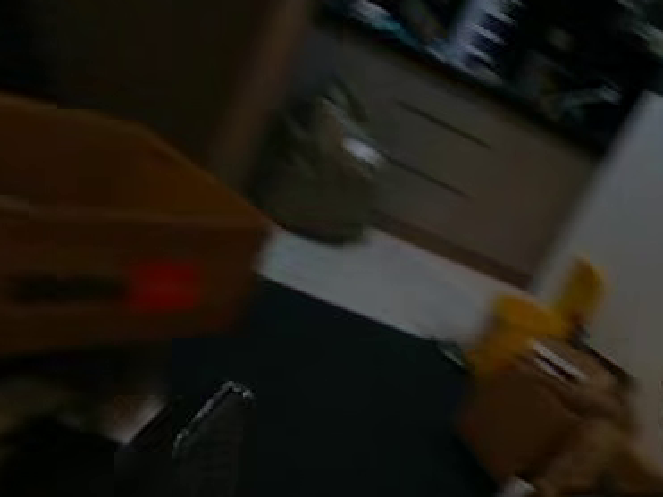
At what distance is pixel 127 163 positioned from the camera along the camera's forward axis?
1081 millimetres

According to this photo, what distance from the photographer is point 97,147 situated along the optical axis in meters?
1.037

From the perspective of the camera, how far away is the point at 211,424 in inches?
3.74

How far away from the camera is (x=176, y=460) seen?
8.5 cm

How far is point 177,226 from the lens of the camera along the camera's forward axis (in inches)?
32.69

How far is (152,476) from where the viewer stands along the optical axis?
8.2cm

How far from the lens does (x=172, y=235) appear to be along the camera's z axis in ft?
2.728

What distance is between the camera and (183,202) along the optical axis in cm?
104.1

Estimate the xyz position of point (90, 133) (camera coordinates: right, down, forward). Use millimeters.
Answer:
(-317, -151, 1019)

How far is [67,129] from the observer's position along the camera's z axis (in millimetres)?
999
